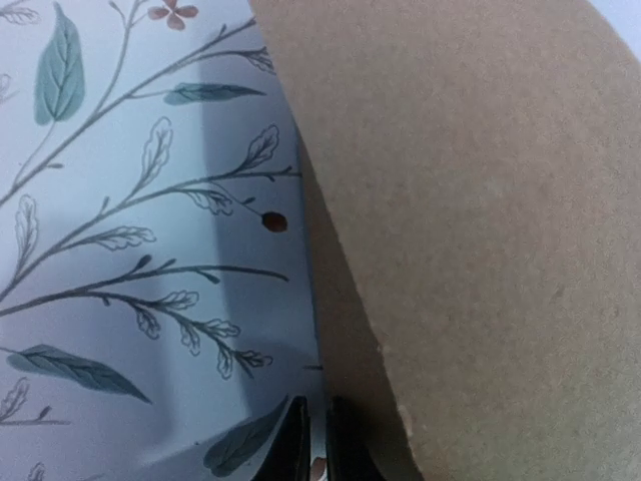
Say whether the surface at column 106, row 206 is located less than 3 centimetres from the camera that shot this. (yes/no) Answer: No
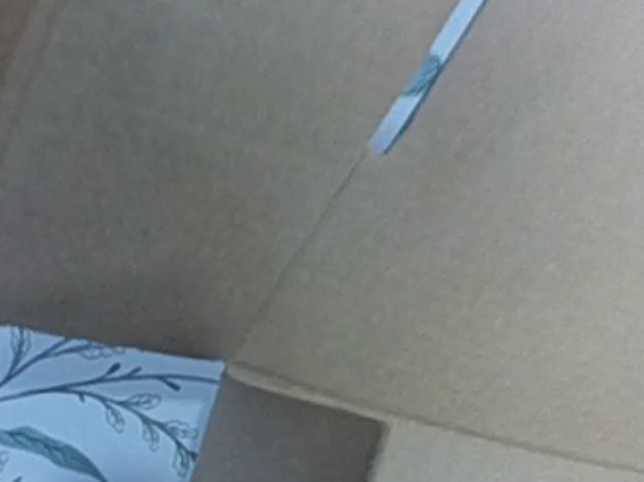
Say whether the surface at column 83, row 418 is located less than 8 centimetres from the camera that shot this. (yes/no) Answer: No
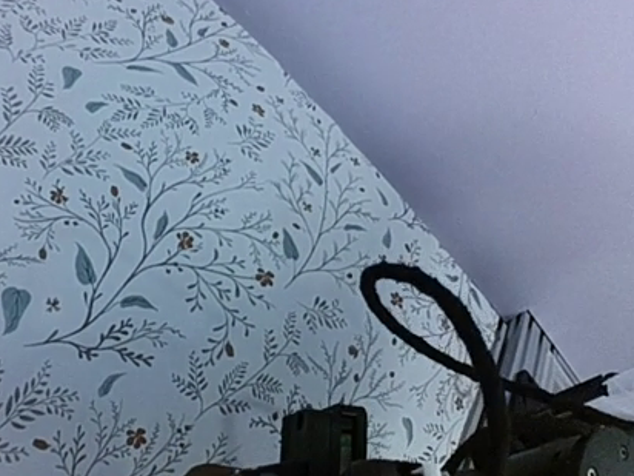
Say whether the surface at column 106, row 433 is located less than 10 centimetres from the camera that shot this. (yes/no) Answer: No
